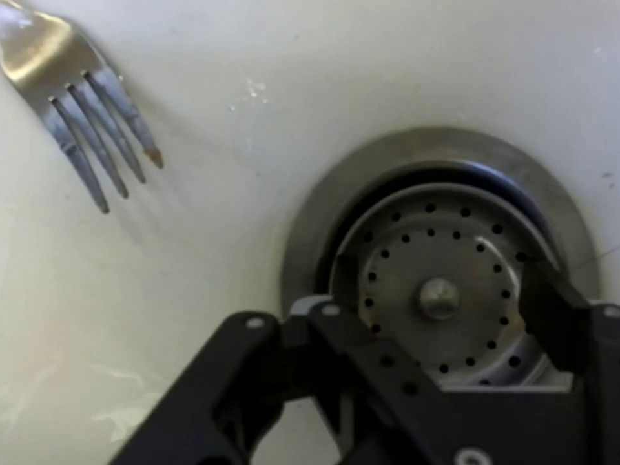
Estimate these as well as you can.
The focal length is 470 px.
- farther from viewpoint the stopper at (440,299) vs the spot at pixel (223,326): The stopper at (440,299)
